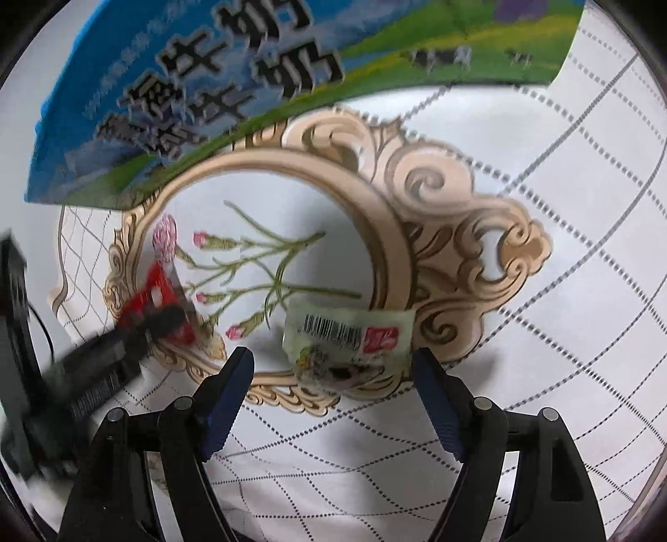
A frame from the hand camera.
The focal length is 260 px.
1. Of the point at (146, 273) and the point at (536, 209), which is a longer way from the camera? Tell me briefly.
The point at (146, 273) is further away.
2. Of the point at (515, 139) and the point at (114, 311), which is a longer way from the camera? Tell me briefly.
The point at (114, 311) is further away.
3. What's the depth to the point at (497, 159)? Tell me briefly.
8.1 cm.
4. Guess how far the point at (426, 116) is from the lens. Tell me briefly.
Estimated at 9.0 cm.
